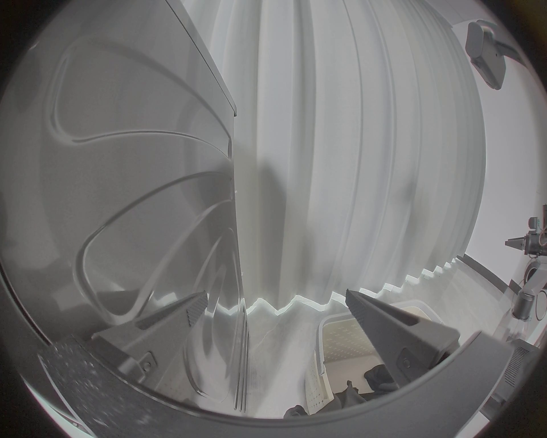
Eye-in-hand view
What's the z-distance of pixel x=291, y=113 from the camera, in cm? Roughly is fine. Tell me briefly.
Approximately 40 centimetres.
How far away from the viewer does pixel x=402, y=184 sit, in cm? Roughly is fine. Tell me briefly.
Its depth is about 55 centimetres.
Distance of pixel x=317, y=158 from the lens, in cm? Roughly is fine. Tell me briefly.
About 54 centimetres from the camera.
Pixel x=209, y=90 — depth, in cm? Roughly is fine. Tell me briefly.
14 centimetres, roughly.
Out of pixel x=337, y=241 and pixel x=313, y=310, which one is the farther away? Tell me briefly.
It's pixel x=313, y=310.
